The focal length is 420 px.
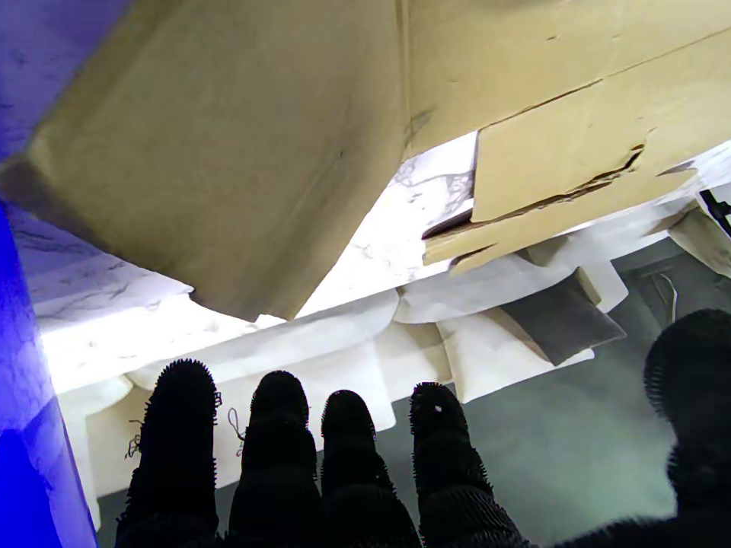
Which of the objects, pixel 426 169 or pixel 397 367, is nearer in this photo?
pixel 426 169

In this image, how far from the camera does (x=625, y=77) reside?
21.1 cm

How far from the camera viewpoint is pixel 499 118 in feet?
0.670

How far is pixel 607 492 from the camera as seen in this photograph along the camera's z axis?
71.1 cm

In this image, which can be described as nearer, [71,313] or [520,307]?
[71,313]

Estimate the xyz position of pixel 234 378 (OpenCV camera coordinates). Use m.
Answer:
(-0.202, 0.161, 0.638)

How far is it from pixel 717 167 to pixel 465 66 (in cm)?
52.6

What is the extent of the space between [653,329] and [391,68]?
1.015 m

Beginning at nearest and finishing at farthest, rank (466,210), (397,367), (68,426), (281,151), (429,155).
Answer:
(281,151)
(429,155)
(466,210)
(68,426)
(397,367)

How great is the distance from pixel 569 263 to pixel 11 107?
966 mm

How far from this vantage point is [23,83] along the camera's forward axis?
0.331 ft

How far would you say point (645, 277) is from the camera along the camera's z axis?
97.0 cm

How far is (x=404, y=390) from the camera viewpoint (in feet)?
2.303

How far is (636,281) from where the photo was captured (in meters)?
0.965

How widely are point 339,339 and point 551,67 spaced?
559 mm

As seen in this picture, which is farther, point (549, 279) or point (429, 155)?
point (549, 279)

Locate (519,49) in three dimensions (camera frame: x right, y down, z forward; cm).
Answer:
(5.9, -8.6, 16.1)

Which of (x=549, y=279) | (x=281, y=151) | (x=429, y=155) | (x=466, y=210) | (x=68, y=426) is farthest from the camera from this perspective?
(x=549, y=279)

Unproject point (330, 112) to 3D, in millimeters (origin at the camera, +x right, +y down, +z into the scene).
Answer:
(-10, -44, 114)

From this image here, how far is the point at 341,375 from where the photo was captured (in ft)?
2.245

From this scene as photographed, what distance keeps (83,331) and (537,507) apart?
721mm

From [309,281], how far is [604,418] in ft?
2.630

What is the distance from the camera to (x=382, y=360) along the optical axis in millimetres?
713
